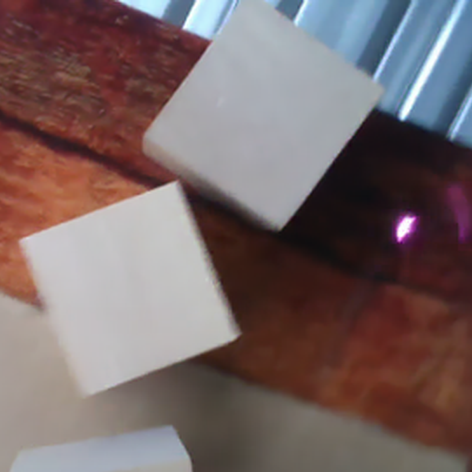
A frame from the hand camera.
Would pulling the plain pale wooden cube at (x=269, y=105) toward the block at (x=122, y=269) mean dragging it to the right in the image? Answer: No
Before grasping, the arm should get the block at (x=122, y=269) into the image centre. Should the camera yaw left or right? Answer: Left
